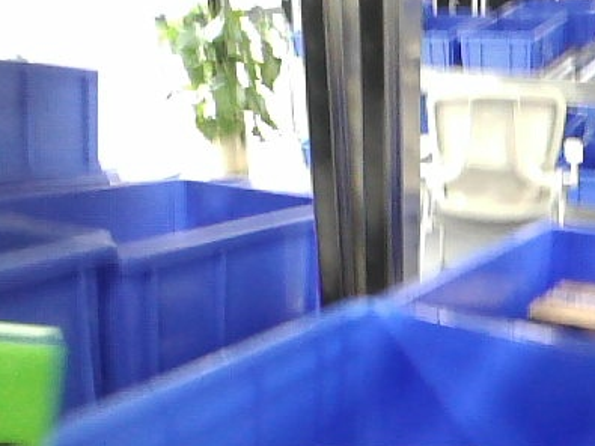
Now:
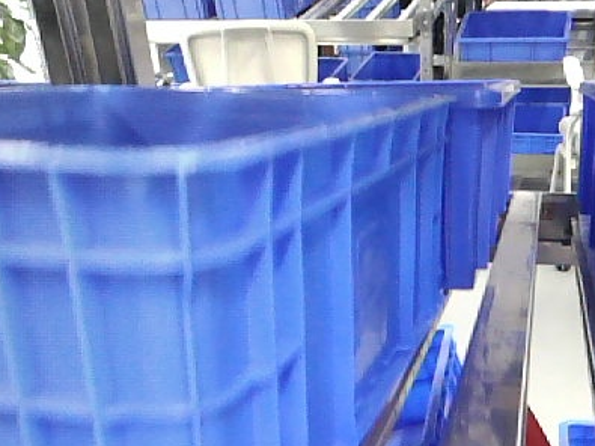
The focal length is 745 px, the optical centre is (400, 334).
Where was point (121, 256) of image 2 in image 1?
out of view
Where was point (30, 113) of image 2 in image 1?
[305, 356]
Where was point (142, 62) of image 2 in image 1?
[409, 207]
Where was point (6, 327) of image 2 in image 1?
out of view
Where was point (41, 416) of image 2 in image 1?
out of view
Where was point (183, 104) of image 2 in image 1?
[473, 346]
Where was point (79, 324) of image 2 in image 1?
out of view
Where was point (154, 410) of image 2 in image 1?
out of view
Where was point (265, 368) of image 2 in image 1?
out of view
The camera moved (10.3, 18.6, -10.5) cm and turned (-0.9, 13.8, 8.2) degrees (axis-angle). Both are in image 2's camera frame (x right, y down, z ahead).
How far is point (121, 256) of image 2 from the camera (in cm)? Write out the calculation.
Match in image 1: out of view, so can't triangulate
Depth ≈ 20.3 cm
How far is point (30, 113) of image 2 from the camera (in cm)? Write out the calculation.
Match in image 1: (305, 356)
Lens distortion: small
Corrected for the turn = (305, 356) rotated by (0.9, -13.8, -8.2) degrees = (117, 373)
Shift in y = 373 - 113 = 260 px
Pixels from centre = 373 - 334 = 39 px
Depth = (focal length × move down - pixels from centre × move ahead) / shift = (745 × 18.6 - 39 × (-10.5)) / 260 = (13857 - (-409.5)) / 260 = 14266.5 / 260 = 54.9 cm
